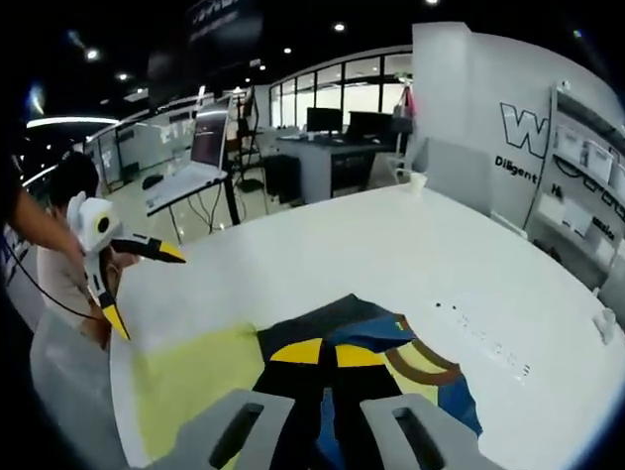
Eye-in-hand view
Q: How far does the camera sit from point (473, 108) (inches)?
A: Around 56.4 in
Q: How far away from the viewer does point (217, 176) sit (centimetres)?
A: Around 53.6 cm
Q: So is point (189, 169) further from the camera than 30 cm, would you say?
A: Yes
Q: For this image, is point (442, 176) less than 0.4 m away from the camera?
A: No
